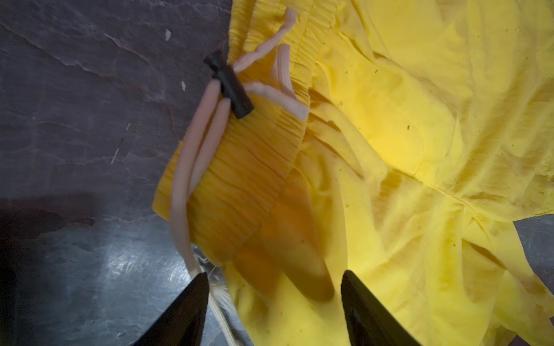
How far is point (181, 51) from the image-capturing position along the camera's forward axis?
0.411ft

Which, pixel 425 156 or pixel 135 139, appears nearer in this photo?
pixel 135 139

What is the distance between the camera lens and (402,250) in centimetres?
17.5

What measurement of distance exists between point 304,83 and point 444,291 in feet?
0.839

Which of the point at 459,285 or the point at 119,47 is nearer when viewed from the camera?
the point at 119,47

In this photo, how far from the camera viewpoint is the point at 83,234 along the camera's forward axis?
115 millimetres

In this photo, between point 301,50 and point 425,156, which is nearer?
point 301,50

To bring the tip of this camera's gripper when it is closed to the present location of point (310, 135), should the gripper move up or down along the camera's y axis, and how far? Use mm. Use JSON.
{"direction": "up", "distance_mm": 71}

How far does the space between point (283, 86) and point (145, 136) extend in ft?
0.297

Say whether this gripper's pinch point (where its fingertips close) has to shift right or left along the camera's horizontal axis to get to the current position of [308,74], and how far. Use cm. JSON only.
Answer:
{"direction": "right", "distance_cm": 2.1}

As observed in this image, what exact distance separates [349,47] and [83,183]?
0.628 ft

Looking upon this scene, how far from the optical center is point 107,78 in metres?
0.113

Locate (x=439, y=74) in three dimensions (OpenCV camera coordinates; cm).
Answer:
(15.8, -8.7, 18.7)

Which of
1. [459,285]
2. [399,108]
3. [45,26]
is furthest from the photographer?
[459,285]

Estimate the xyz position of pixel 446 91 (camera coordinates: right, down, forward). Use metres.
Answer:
(0.169, -0.074, 0.191)

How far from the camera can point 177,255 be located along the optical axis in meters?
0.133

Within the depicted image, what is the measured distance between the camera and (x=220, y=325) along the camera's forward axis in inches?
5.75

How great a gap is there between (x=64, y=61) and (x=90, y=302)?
131 mm

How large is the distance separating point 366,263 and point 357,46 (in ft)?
0.498

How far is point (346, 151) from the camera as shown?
0.413 ft

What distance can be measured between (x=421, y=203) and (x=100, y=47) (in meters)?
0.270

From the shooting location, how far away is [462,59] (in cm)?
19.9

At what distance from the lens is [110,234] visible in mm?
119

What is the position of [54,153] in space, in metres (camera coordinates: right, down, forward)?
(-0.122, -0.009, 0.108)

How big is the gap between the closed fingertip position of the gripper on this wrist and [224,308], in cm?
7.7

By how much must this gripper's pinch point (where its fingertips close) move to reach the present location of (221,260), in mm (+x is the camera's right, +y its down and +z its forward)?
(-26, -9, 4)

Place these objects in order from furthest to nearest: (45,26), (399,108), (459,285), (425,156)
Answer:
(459,285)
(425,156)
(399,108)
(45,26)
